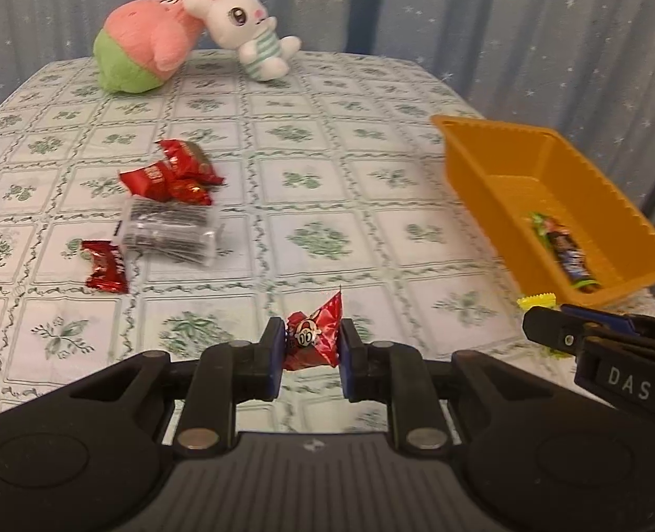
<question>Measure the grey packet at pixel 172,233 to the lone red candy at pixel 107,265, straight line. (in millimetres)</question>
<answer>58mm.</answer>
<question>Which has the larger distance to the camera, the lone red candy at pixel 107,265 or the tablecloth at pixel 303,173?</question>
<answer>The tablecloth.</answer>
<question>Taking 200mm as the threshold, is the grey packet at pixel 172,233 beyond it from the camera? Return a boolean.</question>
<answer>True</answer>
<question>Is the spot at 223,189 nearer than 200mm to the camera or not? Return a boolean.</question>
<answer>False</answer>
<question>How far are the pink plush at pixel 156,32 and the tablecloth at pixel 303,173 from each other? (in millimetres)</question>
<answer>290mm.</answer>
